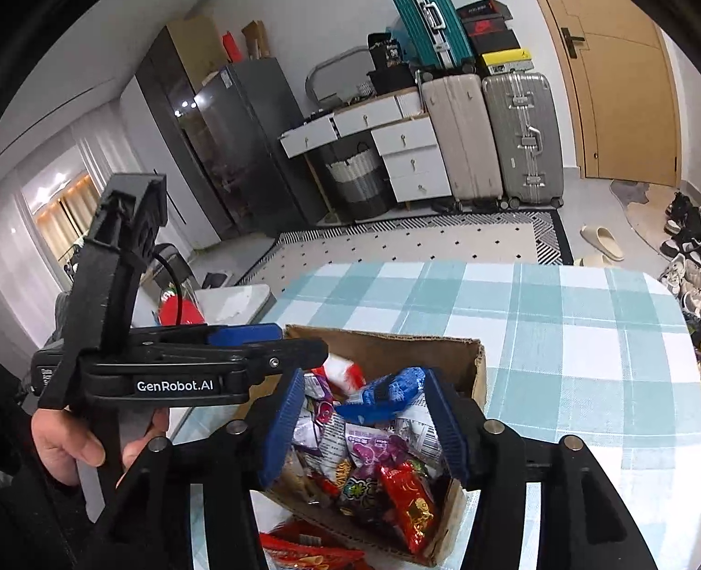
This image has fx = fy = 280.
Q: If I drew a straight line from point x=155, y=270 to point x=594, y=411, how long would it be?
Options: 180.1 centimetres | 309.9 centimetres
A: 180.1 centimetres
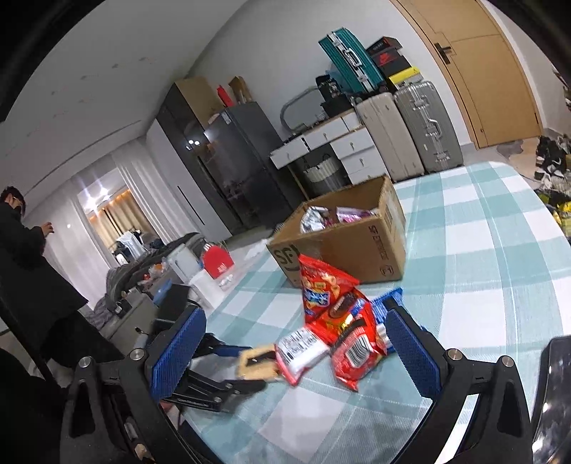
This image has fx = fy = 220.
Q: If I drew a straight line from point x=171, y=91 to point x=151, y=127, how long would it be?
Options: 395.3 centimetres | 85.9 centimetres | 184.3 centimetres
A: 85.9 centimetres
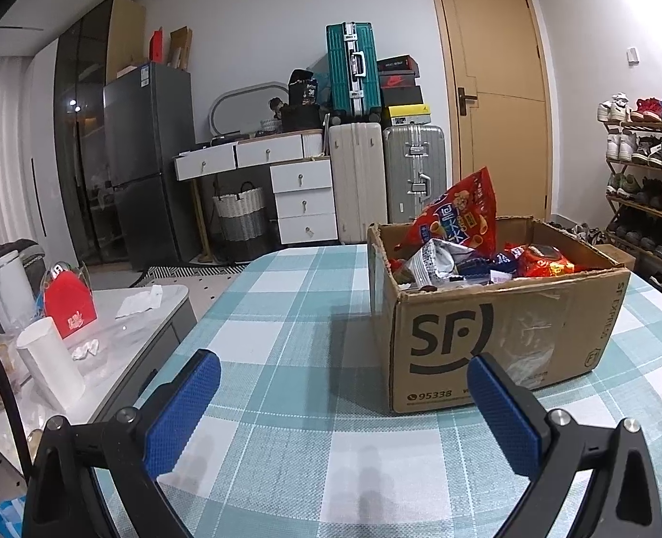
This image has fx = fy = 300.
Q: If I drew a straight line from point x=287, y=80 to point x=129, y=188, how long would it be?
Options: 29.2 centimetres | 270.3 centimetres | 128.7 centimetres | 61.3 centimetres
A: 128.7 centimetres
